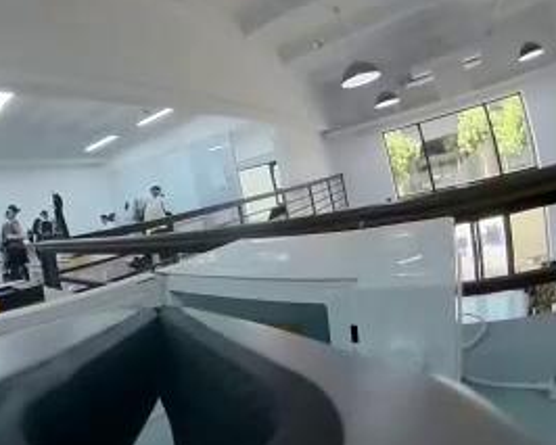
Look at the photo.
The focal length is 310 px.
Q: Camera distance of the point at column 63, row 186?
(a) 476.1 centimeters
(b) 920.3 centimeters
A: a
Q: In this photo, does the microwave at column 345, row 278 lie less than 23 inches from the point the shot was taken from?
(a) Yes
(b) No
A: a
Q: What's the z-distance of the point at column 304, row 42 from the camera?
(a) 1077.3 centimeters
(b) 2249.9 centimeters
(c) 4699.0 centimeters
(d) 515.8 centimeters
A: d
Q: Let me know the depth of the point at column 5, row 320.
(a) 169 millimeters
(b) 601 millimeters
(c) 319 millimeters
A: c
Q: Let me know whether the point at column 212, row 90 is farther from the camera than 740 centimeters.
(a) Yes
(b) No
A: b
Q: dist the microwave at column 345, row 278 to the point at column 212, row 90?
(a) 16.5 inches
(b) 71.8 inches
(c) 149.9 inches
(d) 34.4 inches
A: c
